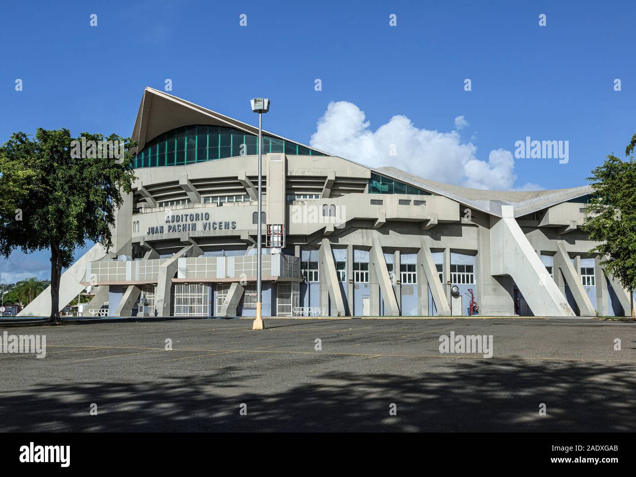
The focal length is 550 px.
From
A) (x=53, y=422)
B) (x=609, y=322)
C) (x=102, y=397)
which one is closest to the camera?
(x=53, y=422)

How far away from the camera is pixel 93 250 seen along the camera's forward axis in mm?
59502

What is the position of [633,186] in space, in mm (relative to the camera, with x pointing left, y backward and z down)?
(-19552, -34161, -3228)

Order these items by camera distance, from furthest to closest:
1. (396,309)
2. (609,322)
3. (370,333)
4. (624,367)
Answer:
(396,309)
(609,322)
(370,333)
(624,367)

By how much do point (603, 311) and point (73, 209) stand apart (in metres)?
50.4

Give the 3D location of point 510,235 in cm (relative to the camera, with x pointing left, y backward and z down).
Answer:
(-1714, -4926, -25)

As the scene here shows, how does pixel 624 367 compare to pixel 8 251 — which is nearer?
pixel 624 367

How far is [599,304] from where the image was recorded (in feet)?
185

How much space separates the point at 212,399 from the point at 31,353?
337 inches

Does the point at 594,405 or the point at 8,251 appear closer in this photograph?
the point at 594,405

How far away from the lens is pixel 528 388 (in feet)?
25.3

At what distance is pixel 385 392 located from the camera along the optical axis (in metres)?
7.44

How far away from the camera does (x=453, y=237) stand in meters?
53.5

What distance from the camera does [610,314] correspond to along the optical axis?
187 ft

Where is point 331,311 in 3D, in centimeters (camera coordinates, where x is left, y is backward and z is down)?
(-119, -4887, 642)

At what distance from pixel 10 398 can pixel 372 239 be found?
149ft

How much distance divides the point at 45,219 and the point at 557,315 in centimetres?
3550

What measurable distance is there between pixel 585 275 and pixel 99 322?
47.7 m

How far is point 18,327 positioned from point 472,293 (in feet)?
131

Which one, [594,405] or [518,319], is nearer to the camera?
[594,405]

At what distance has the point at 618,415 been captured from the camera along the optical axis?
5886 mm

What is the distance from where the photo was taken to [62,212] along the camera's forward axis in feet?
99.8

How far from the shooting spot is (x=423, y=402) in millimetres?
6666
